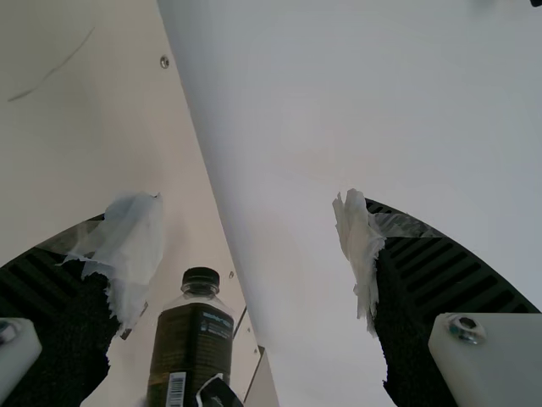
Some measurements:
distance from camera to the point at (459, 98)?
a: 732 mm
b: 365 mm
b
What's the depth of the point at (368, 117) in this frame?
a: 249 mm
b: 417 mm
b
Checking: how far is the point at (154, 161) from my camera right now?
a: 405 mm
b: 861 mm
a
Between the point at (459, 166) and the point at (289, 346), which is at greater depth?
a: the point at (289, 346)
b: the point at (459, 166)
a
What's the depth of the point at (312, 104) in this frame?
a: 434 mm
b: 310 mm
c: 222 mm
a
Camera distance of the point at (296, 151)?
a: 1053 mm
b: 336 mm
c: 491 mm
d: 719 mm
c
